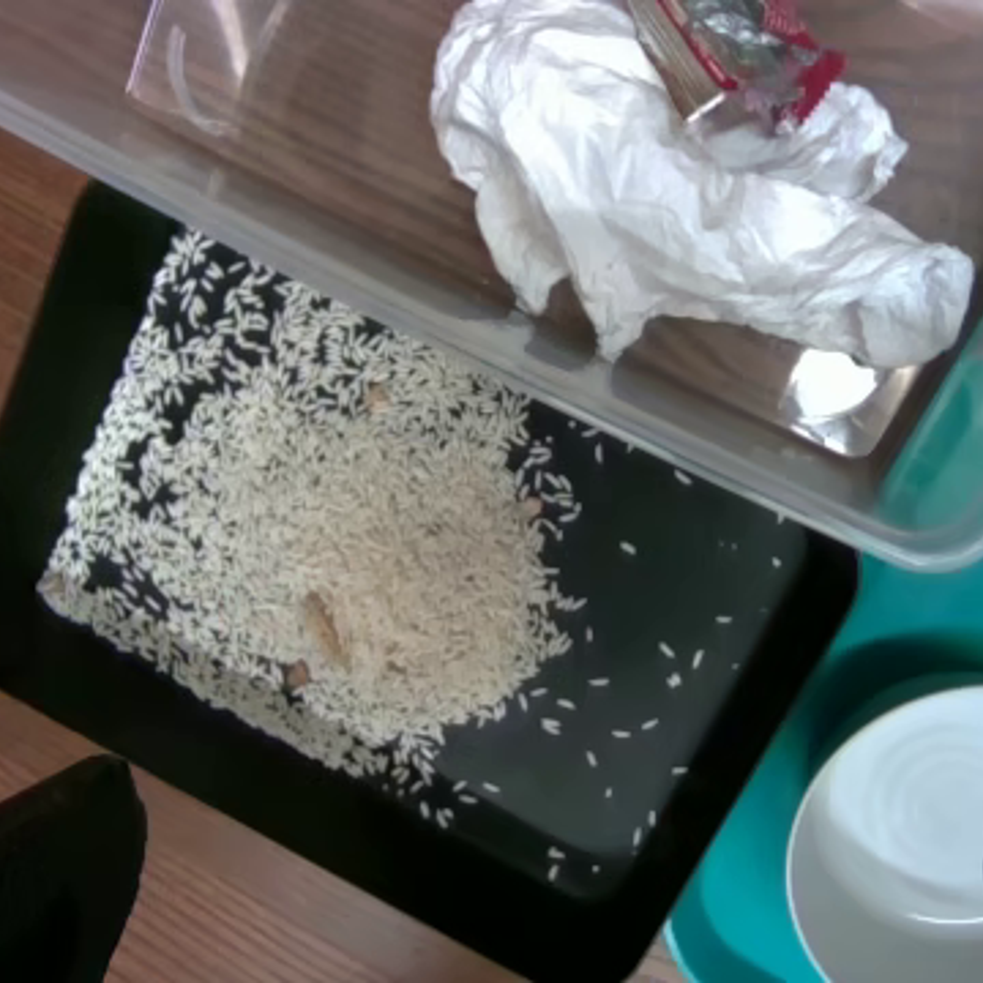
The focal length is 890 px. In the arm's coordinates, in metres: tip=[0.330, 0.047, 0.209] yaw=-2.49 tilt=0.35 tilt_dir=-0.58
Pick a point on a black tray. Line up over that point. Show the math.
Black tray: at (727, 561)
Going straight down, the gripper lands at: (646, 517)
Error right in the picture ~ 0.028 m
Error up in the picture ~ -0.014 m
Picture right, in the arm's axes = (cos(yaw), sin(yaw)) = (cos(-2.49), sin(-2.49)) = (-0.795, -0.606)
Picture up, in the arm's axes = (-sin(yaw), cos(yaw)) = (0.606, -0.795)
Move = error right * picture right + error up * picture up = 0.028 * (-0.795, -0.606) + (-0.014) * (0.606, -0.795) = (-0.031, -0.006) m
Target = tip + move = (0.330, 0.047) + (-0.031, -0.006) = (0.299, 0.041) m
Length of the move = sqrt((-0.031)**2 + (-0.006)**2) = 0.032 m
Lined up already (within 0.02 m)? 0.032 >= 0.02, so no
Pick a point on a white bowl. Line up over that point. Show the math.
White bowl: at (886, 850)
Going straight down, the gripper lands at: (646, 517)
Error right in the picture ~ 0.084 m
Error up in the picture ~ -0.111 m
Picture right, in the arm's axes = (cos(yaw), sin(yaw)) = (cos(-2.49), sin(-2.49)) = (-0.795, -0.606)
Picture up, in the arm's axes = (-sin(yaw), cos(yaw)) = (0.606, -0.795)
Move = error right * picture right + error up * picture up = 0.084 * (-0.795, -0.606) + (-0.111) * (0.606, -0.795) = (-0.134, 0.037) m
Target = tip + move = (0.330, 0.047) + (-0.134, 0.037) = (0.196, 0.084) m
Length of the move = sqrt((-0.134)**2 + 0.037**2) = 0.139 m
Lined up already (within 0.02 m)? 0.139 >= 0.02, so no
